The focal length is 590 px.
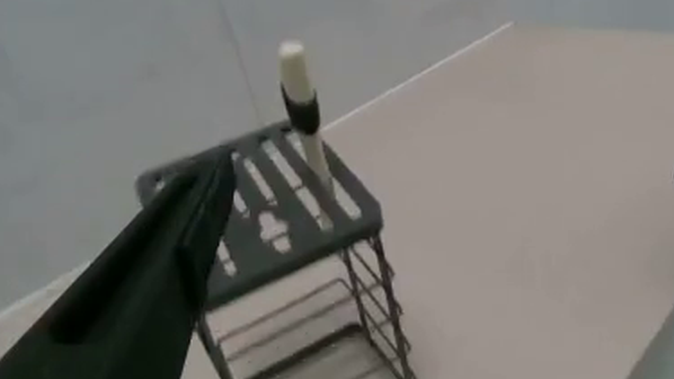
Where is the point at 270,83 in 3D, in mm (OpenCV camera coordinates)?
(-92, -152, 869)

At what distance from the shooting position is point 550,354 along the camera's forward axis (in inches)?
17.37

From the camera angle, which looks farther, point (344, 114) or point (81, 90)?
point (344, 114)

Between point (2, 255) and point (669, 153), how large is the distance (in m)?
0.763

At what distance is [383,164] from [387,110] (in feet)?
0.644

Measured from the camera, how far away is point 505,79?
975 millimetres

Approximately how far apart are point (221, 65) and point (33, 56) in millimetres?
222

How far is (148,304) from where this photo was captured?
3.58 inches

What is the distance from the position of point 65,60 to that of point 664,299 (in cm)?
65.7

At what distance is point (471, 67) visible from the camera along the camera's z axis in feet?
3.487

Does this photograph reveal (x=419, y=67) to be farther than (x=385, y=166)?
Yes

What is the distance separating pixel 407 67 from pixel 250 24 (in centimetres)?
32.7

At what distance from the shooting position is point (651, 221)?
554 millimetres

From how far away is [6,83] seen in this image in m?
0.659

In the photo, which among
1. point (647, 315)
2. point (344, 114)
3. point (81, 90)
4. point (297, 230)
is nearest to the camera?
point (297, 230)

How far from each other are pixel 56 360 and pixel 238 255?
218 millimetres

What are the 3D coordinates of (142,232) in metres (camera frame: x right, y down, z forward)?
(-0.032, 0.007, 0.104)

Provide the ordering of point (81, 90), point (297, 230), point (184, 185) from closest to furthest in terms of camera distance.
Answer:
point (184, 185), point (297, 230), point (81, 90)

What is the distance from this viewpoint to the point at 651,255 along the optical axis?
1.683 feet

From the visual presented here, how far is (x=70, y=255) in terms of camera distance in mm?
731

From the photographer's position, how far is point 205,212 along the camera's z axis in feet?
0.375

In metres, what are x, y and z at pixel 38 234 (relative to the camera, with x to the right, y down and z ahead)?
(-0.330, 0.051, 0.705)
